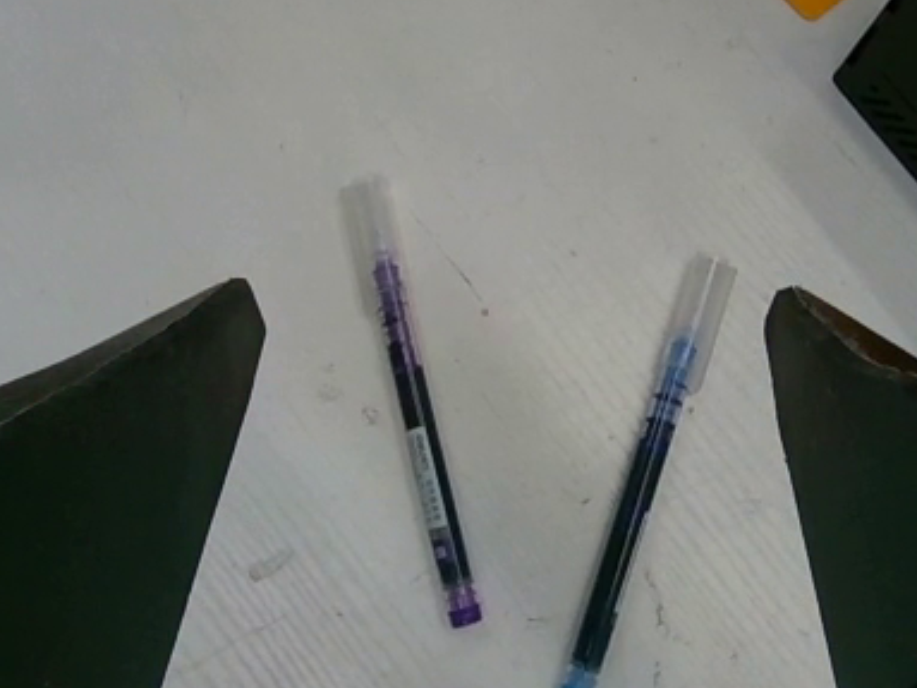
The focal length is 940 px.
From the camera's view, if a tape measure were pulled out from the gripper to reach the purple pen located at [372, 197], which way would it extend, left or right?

left

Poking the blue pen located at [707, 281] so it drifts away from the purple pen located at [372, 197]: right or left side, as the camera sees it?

left

